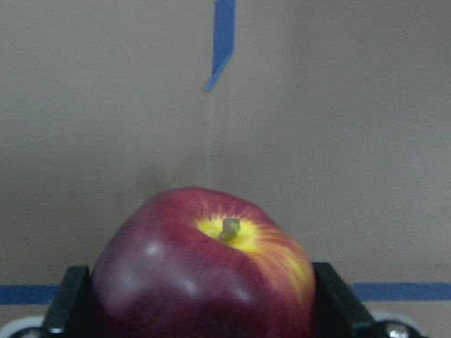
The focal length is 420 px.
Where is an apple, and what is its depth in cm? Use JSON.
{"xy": [199, 269], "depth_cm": 12.9}
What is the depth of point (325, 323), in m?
0.129
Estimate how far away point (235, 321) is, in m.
0.123
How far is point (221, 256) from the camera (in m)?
0.133
